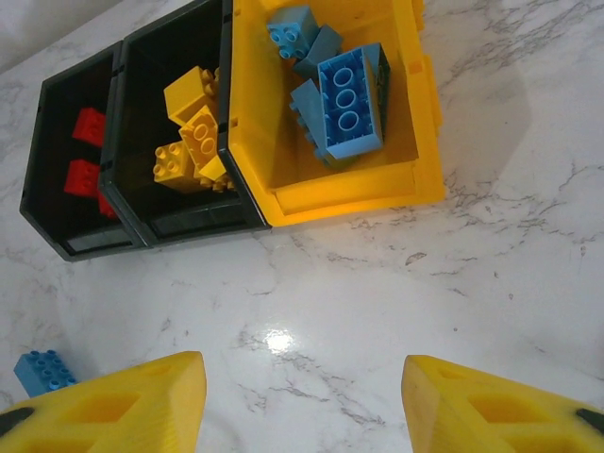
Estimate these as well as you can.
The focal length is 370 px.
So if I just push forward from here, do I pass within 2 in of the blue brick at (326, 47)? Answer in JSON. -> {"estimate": false}
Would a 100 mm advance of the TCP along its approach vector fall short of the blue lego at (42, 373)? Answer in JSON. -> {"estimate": true}
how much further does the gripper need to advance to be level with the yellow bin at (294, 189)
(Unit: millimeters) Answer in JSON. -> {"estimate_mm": 165}
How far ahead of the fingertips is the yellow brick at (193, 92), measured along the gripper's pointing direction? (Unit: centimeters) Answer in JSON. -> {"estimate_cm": 24.3}
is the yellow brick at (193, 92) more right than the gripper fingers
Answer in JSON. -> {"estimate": false}
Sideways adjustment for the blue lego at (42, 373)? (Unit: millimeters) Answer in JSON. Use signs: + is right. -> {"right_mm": -251}
